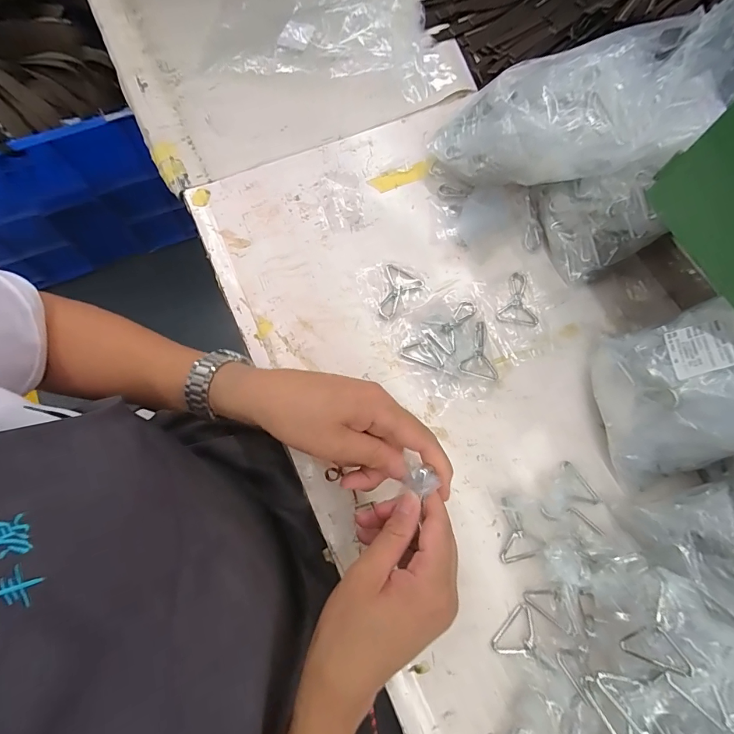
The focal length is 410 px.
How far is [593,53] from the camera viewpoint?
0.367m

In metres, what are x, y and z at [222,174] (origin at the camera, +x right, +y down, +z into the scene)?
(-0.179, -0.237, 0.500)

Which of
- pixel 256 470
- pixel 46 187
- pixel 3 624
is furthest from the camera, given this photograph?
pixel 46 187

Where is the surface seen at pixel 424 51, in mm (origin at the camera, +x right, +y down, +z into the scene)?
(81, -441, 566)

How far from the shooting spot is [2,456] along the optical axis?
0.621ft

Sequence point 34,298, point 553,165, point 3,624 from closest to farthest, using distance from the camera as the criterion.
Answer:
point 3,624 → point 34,298 → point 553,165

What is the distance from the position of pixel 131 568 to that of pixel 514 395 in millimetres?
363

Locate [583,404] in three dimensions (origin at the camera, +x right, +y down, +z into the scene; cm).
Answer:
(23.0, 4.0, 43.0)

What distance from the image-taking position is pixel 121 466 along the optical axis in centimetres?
24.1

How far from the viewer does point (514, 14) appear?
0.575 meters

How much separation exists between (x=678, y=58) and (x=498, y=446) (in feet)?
1.291

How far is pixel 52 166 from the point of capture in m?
0.945

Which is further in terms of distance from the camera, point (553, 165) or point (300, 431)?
point (553, 165)

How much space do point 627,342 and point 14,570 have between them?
464mm

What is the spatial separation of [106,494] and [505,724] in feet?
1.169

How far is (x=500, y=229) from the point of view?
1.592 ft

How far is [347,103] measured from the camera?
1.715 feet

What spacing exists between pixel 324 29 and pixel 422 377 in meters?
0.516

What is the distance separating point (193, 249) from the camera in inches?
51.73

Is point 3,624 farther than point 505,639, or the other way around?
point 505,639

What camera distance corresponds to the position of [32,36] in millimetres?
1085

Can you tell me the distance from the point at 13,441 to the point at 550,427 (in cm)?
42.9

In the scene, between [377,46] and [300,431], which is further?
[377,46]
